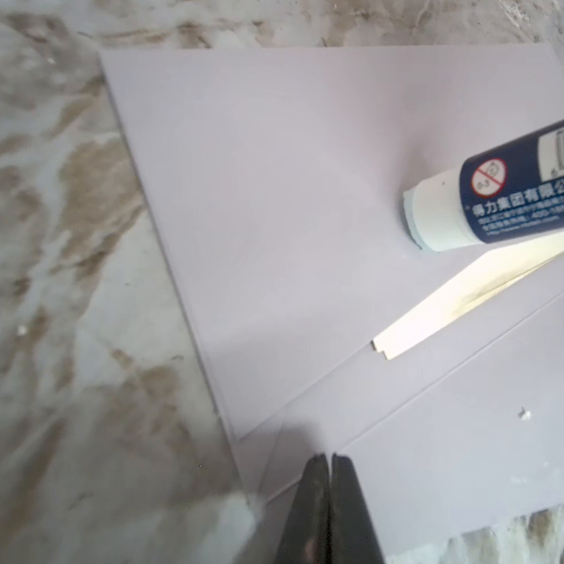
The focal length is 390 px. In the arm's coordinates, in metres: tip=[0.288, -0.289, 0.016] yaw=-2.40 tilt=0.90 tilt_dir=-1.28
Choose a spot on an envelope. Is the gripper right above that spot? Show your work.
Envelope: pixel (280, 144)
Going straight down, the gripper lands at: (318, 483)
Error right in the image ≈ -0.015 m
Error up in the image ≈ 0.086 m
Image right, in the arm's axes = (cos(yaw), sin(yaw)) = (cos(-2.40), sin(-2.40)) = (-0.737, -0.675)
Image up, in the arm's axes = (-sin(yaw), cos(yaw)) = (0.675, -0.737)
Move = error right * image right + error up * image up = -0.015 * (-0.737, -0.675) + 0.086 * (0.675, -0.737) = (0.069, -0.053) m
Target = tip + move = (0.288, -0.289) + (0.069, -0.053) = (0.357, -0.342) m
Distance to move = sqrt(0.069^2 + (-0.053)^2) = 0.087 m
Lined up (within 0.02 m)? 0.087 >= 0.02, so no
